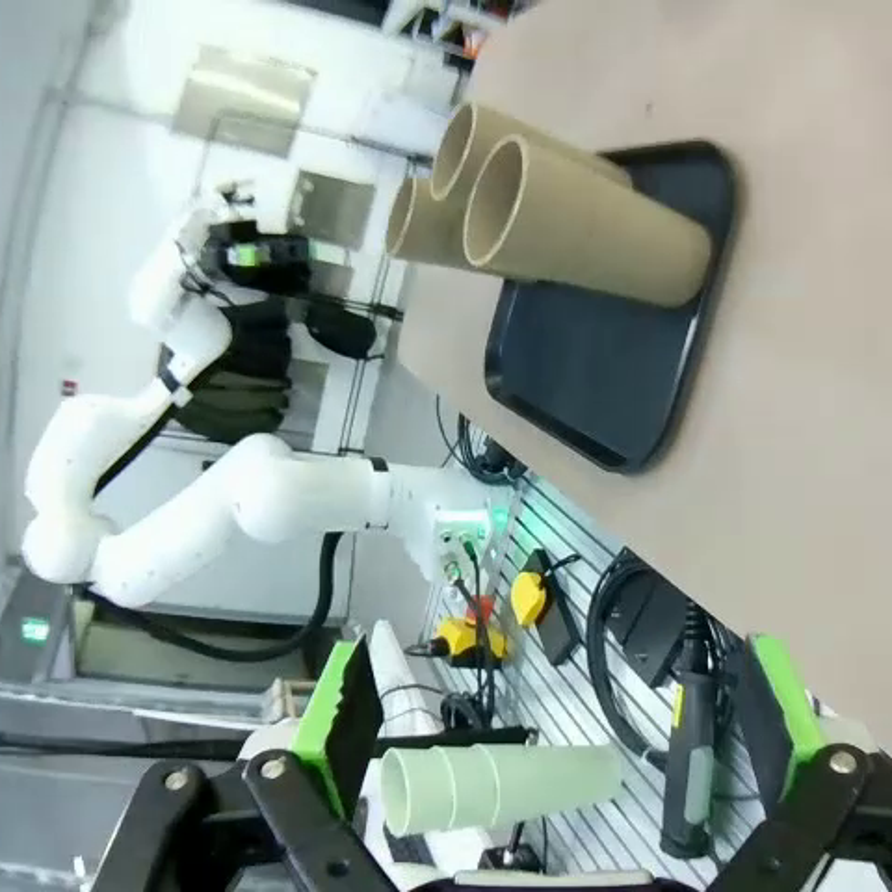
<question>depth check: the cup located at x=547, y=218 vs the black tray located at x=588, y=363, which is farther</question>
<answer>Of the cup located at x=547, y=218 and the black tray located at x=588, y=363, the one with the larger depth is the black tray.</answer>
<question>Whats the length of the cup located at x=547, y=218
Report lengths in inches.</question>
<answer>The actual length of the cup located at x=547, y=218 is close to 6.8 in.</answer>
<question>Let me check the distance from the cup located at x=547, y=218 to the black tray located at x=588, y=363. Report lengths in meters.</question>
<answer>The estimated distance from the black tray located at x=588, y=363 to the cup located at x=547, y=218 is 0.212 m.</answer>
